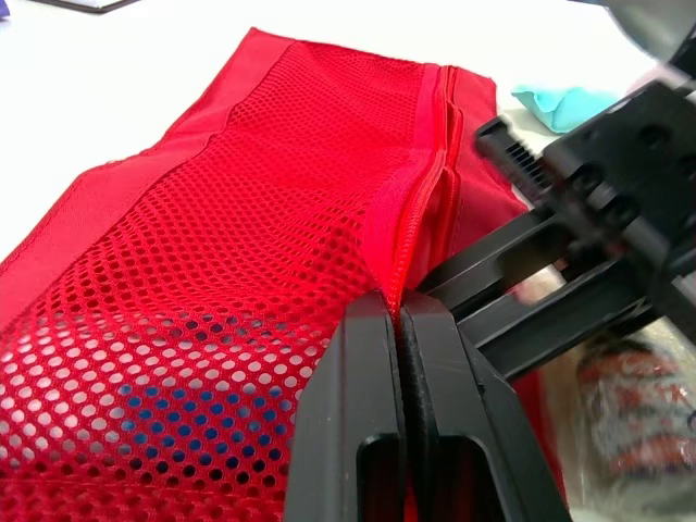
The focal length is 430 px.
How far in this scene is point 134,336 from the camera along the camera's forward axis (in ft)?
0.342

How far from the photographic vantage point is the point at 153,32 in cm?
34.5

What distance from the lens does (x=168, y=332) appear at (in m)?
0.106

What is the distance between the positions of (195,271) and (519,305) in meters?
0.091

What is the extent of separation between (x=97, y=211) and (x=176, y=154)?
0.042 meters

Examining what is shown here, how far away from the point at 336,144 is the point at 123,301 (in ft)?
0.413

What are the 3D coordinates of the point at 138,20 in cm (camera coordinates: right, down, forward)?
(-17.7, -20.6, 36.1)

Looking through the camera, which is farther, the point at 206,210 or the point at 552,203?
the point at 206,210

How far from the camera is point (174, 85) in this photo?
0.909 ft

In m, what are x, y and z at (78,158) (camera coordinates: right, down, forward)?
(-0.134, -0.052, 0.212)

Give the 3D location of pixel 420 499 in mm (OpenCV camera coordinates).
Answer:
(11, 35, 62)

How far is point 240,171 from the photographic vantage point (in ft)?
0.570

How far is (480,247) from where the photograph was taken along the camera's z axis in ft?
0.406

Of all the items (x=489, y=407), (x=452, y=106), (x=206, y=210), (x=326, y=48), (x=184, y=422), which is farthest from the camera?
(x=326, y=48)

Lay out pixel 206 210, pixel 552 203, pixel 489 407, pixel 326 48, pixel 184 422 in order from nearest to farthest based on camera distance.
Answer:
pixel 489 407 < pixel 184 422 < pixel 552 203 < pixel 206 210 < pixel 326 48

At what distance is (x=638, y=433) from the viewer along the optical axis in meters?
0.120

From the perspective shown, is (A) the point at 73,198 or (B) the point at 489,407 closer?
(B) the point at 489,407

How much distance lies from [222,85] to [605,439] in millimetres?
251

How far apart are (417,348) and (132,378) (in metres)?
0.067

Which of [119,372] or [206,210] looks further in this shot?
[206,210]

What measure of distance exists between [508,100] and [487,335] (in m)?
0.245

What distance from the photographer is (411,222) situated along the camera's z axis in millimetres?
113

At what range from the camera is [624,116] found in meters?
0.097
